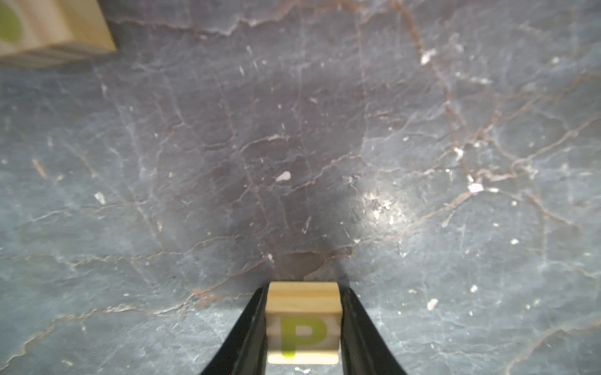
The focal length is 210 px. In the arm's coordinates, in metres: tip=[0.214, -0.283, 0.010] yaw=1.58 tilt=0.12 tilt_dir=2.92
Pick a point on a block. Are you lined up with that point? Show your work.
Block: at (303, 307)
Spot straight below the gripper: (303, 300)
Offset right in the picture: about -0.001 m
Offset up in the picture: about 0.010 m (measured parallel to the ground, though from here the point appears below the landing spot)
Picture right, in the arm's axes = (cos(yaw), sin(yaw)) = (cos(1.58), sin(1.58)) = (-0.009, 1.000)
Picture up, in the arm's axes = (-sin(yaw), cos(yaw)) = (-1.000, -0.009)
Move = offset right * picture right + offset up * picture up = -0.001 * (-0.009, 1.000) + 0.010 * (-1.000, -0.009) = (-0.010, -0.001) m
Target = tip + move = (0.214, -0.283) + (-0.010, -0.001) = (0.204, -0.284) m
Length of the move = sqrt((-0.010)^2 + (-0.001)^2) = 0.010 m
Lined up (within 0.02 m)? 0.010 < 0.02, so yes
